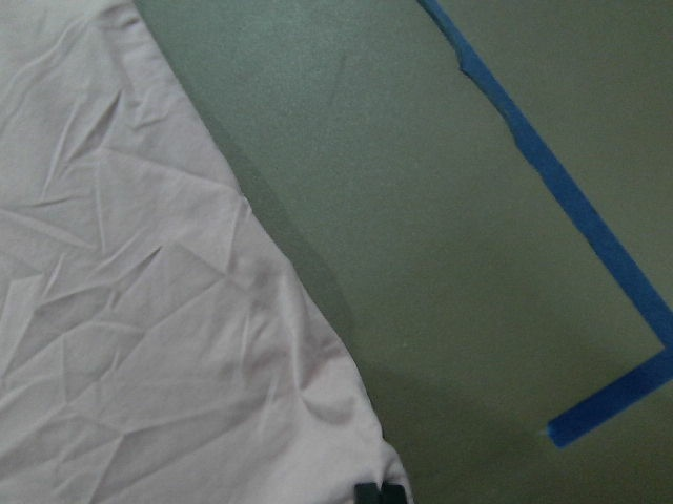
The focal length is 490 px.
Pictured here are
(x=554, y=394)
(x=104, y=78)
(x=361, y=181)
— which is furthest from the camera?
(x=104, y=78)

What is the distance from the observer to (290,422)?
0.624 feet

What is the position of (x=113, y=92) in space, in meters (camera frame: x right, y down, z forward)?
(-0.104, -0.073, 0.225)

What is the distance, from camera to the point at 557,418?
18.0 cm

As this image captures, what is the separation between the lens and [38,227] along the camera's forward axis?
0.218 m

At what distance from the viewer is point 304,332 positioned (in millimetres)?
190

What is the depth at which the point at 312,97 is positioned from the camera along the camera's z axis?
0.215 metres

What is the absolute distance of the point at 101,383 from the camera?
202 millimetres

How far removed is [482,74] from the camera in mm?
208

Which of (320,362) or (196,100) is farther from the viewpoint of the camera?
(196,100)

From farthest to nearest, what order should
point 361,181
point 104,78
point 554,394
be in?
1. point 104,78
2. point 361,181
3. point 554,394

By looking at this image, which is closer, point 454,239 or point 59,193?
point 454,239

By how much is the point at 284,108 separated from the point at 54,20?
12.7 centimetres

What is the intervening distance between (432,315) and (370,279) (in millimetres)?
28

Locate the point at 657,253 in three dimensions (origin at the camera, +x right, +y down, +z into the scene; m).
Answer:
(0.123, 0.001, 0.187)

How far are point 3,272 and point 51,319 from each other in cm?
3.3

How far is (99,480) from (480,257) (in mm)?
177

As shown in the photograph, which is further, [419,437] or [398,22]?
[398,22]

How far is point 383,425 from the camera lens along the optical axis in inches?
7.36

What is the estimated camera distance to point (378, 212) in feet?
0.664

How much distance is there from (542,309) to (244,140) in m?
0.143

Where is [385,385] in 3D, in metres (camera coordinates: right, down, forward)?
(0.019, 0.053, 0.190)

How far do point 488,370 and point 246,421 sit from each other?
0.317 ft
